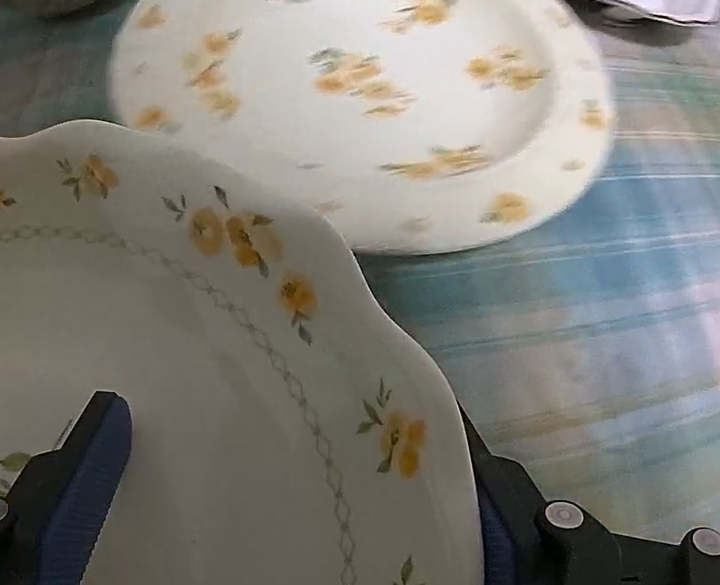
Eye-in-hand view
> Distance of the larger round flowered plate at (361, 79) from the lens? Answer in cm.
22.2 centimetres.
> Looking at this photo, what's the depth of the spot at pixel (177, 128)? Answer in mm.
168 millimetres.
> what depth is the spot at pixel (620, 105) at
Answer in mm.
240 millimetres.
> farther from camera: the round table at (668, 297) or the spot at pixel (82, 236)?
The round table at (668, 297).
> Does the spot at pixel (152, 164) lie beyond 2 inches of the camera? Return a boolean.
True
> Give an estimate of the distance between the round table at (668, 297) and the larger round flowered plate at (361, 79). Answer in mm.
159 millimetres.
